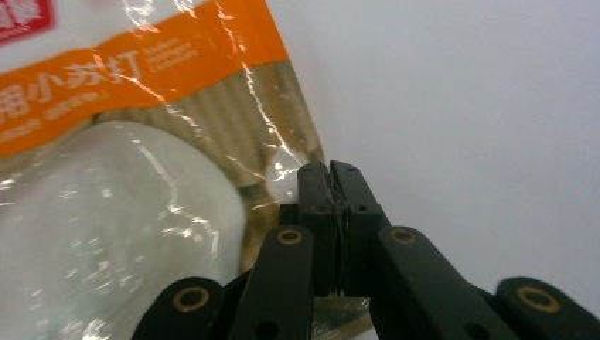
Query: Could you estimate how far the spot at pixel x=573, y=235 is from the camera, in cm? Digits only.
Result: 13.4
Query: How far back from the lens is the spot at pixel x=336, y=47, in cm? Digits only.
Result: 17.7
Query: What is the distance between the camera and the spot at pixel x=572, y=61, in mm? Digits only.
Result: 175
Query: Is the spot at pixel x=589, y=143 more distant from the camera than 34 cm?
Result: No.
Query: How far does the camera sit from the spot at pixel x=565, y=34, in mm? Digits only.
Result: 184
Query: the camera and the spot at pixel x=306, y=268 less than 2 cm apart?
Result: No.
